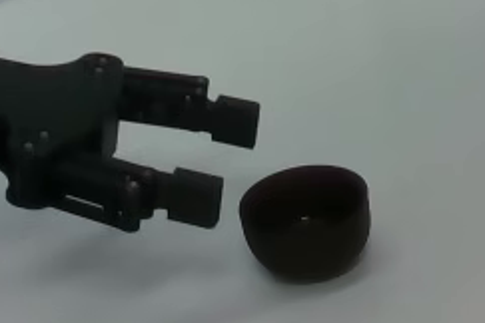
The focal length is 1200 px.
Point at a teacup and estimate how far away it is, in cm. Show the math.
Location: (310, 220)
Opposite edges: (242, 225), (370, 225)
Size in pixels = 370 - 242 = 128 px
Actual size: about 5.0 cm
Depth = focal length * actual size / size in pixels = 1200 * 5.0 / 128 = 46.9 cm
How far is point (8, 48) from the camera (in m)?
0.795
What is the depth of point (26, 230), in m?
0.563
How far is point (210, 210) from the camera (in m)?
0.447
